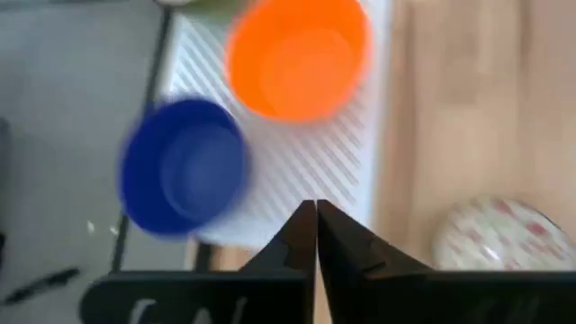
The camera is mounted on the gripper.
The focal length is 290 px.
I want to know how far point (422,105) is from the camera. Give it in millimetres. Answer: 379 mm.
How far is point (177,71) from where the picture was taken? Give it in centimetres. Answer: 31.2 cm.
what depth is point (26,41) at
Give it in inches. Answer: 80.1 in.
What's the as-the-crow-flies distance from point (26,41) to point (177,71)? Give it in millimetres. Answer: 2563 mm.
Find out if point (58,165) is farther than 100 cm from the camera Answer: Yes.
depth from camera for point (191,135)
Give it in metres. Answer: 0.288 m.
